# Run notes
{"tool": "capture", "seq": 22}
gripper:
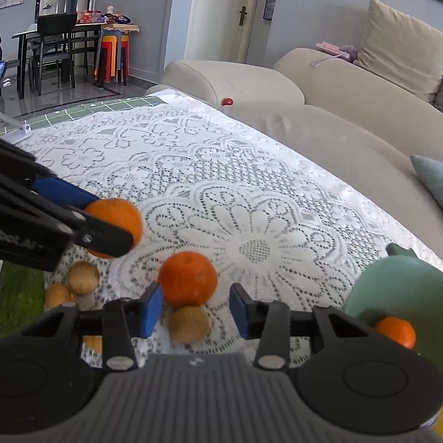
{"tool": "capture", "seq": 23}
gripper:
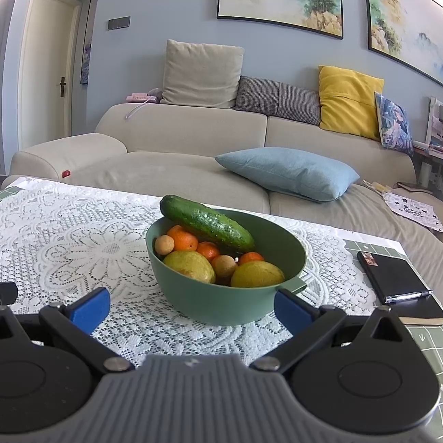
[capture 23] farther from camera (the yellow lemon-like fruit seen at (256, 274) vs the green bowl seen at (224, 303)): the yellow lemon-like fruit
